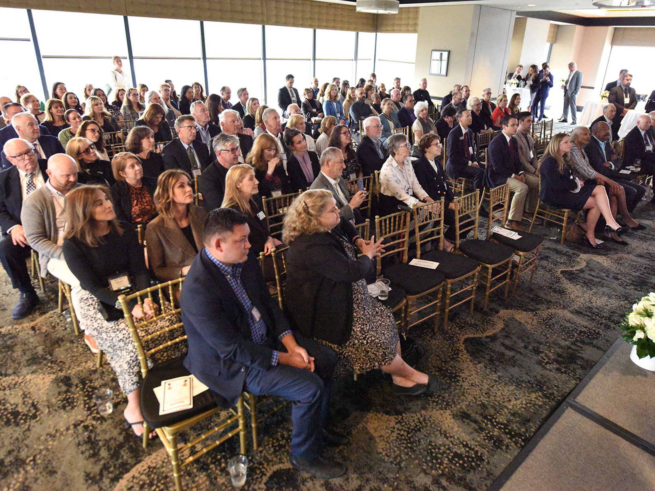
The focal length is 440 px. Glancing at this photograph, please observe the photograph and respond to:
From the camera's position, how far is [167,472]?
2295 mm

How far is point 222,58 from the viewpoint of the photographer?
1157cm

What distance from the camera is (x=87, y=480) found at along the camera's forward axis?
226 centimetres

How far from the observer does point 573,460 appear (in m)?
1.89

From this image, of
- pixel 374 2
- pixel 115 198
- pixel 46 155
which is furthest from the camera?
pixel 374 2

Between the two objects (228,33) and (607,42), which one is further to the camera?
(607,42)

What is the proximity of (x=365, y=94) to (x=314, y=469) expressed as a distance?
26.1 feet

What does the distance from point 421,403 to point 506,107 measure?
769 centimetres

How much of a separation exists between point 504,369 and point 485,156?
4.72 meters

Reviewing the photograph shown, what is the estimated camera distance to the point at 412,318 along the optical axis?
365 cm

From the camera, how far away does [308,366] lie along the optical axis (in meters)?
2.27

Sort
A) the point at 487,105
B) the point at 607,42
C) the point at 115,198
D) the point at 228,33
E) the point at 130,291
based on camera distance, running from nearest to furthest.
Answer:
1. the point at 130,291
2. the point at 115,198
3. the point at 487,105
4. the point at 228,33
5. the point at 607,42

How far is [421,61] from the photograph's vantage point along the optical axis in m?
12.8

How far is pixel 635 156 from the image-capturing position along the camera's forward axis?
21.6 ft

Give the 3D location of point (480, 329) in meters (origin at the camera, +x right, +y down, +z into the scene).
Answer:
(1.25, 0.69, 3.52)

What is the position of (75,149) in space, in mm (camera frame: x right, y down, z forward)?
(-2217, -850, 3941)

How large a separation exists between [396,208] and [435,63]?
9612mm

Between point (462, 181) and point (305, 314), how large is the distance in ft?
14.2

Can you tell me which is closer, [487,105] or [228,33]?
[487,105]

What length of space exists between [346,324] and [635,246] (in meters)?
4.47

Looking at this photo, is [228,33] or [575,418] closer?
[575,418]

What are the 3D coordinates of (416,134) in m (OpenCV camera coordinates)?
(1.40, -1.73, 6.75)

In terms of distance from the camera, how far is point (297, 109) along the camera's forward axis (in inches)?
247
